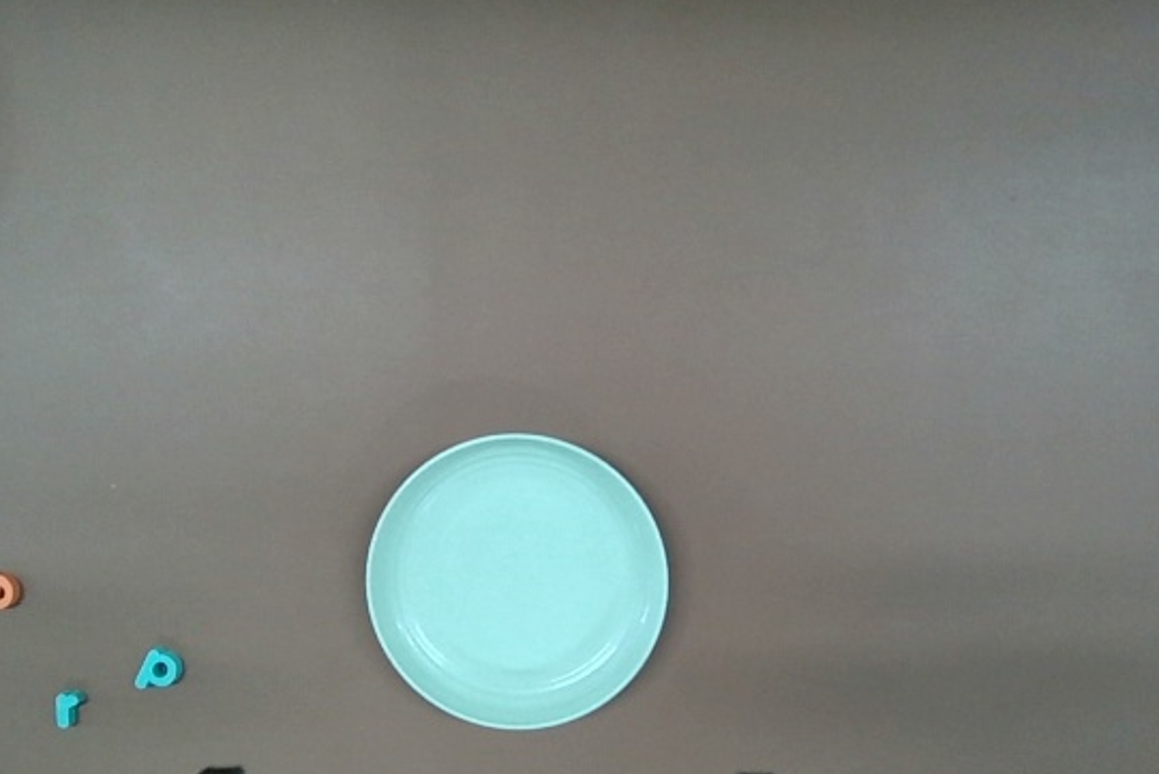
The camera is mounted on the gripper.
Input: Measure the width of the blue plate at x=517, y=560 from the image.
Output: It measures about 198 mm.
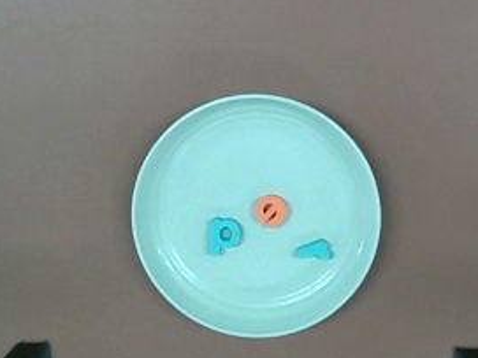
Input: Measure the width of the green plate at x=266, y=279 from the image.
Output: It measures about 198 mm.
